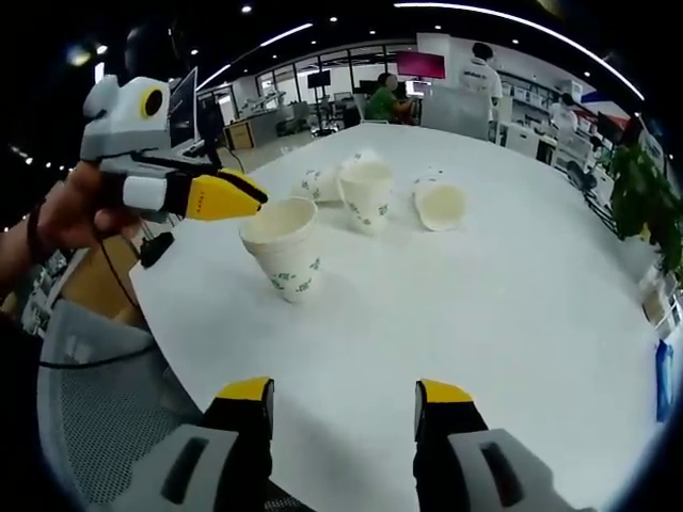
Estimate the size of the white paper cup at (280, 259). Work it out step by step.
Physical span ≈ 9.8 cm
Edges: (278, 201), (282, 295)
Apparent span = sqrt((282 - 278)^2 + (295 - 201)^2) = 94 px
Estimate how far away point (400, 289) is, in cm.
24.1
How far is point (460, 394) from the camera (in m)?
0.08
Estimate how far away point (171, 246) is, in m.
0.37
